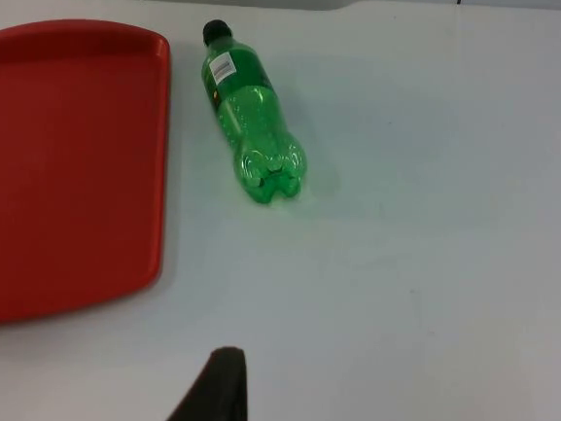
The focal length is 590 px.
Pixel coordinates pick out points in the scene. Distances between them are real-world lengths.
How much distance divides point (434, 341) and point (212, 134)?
0.290 metres

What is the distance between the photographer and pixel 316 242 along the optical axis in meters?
0.487

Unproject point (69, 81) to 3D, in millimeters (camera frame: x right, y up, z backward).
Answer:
(-227, 139, -642)

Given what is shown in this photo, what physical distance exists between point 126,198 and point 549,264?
353 mm

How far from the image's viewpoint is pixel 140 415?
39.3 centimetres

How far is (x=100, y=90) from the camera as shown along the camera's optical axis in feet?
2.066

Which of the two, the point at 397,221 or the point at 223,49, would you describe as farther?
the point at 223,49

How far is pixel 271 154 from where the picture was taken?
1.607ft

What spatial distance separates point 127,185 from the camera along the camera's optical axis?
53.5 cm

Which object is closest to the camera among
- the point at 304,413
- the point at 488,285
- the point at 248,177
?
the point at 304,413

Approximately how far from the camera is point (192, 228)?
1.643ft

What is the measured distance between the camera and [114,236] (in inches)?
19.52

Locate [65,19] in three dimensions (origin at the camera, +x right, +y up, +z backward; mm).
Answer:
(-241, 214, -674)

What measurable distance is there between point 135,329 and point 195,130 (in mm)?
224

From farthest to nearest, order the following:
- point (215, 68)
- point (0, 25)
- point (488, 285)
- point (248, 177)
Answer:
point (0, 25) → point (215, 68) → point (248, 177) → point (488, 285)

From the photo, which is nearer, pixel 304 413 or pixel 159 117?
pixel 304 413

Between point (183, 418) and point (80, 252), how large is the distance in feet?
1.398

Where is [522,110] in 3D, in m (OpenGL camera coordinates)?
(0.236, 0.098, -0.590)

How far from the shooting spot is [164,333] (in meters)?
0.434

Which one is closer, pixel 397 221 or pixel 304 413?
pixel 304 413

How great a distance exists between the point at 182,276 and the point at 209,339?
2.45 inches

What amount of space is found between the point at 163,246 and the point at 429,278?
215 millimetres

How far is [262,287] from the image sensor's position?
45.9 cm
